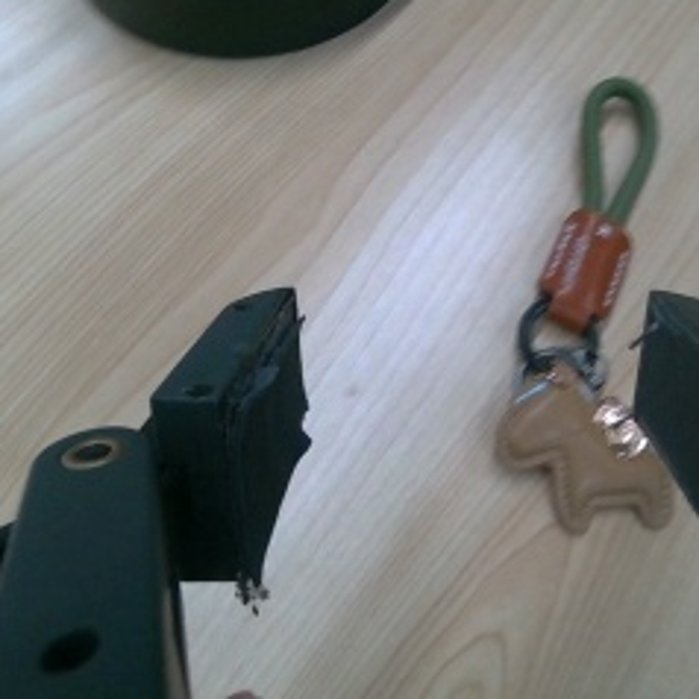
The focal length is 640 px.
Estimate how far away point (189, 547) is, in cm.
8.1
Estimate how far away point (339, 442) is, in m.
0.195
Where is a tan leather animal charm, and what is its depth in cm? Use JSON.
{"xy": [571, 436], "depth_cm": 18.7}
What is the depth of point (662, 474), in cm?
19.0
